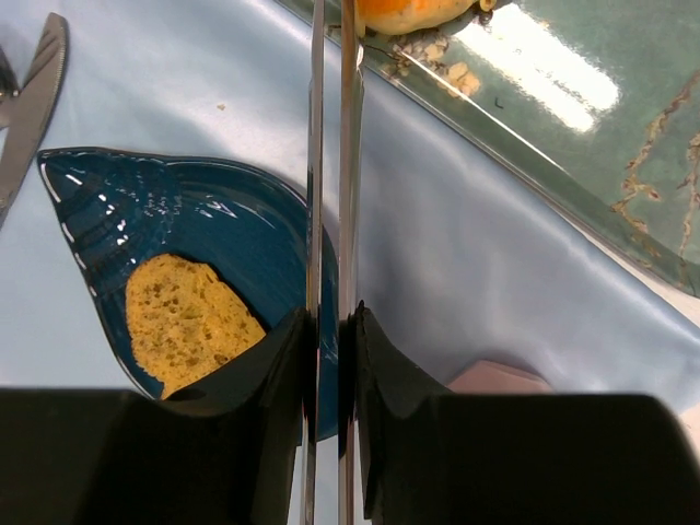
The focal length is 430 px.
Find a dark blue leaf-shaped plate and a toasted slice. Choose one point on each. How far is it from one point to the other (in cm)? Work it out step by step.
Dark blue leaf-shaped plate: pixel (129, 208), depth ≈ 22.2 cm
Toasted slice: pixel (188, 323), depth ≈ 22.8 cm
Gap in the image plane ≈ 6.7 cm
Depth gap = 22.8 − 22.2 = 0.6 cm
Total distance = √(gap in the image plane² + depth gap²) = √(6.7² + 0.6²) = 6.7 cm
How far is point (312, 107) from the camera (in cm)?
20.2
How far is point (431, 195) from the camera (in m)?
0.205
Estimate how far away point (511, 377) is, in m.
0.202
